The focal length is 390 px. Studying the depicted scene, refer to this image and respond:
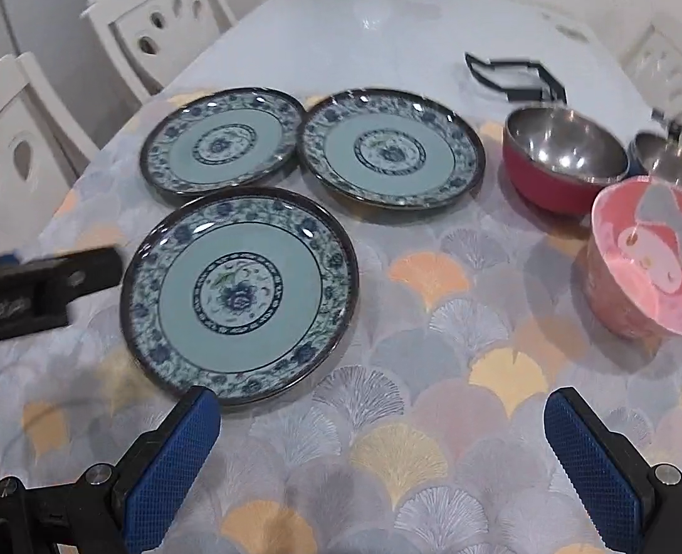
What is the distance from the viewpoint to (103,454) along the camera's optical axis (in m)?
0.196

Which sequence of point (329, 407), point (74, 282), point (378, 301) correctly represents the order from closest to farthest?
point (74, 282) < point (329, 407) < point (378, 301)

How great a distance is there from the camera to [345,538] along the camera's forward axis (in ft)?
0.569

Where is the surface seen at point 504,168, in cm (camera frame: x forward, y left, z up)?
(32.6, -15.1, 10.2)

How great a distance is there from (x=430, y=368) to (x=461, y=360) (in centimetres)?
2.1

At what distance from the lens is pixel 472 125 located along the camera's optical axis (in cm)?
35.8

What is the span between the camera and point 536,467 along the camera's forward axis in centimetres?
19.0

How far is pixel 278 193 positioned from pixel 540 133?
24.5 centimetres

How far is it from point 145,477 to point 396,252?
0.766 ft

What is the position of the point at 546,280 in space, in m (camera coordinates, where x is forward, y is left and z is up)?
(0.260, -0.154, -0.003)

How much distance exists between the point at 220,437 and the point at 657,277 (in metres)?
0.345

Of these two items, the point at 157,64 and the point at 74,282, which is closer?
the point at 74,282

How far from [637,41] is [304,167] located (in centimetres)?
89.4

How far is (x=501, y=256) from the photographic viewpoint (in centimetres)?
27.3

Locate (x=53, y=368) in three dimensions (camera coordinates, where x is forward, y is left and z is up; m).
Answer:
(0.230, 0.225, -0.069)

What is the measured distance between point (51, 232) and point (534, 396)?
1.450 ft

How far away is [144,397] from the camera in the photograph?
0.714 ft

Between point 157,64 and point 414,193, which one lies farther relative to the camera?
point 157,64

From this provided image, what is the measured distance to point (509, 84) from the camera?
415 mm

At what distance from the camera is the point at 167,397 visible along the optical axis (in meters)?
0.219

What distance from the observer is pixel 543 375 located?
22.1 centimetres

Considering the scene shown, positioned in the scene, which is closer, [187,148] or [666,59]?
[187,148]

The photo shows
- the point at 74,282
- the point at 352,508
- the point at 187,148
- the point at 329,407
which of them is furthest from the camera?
the point at 187,148
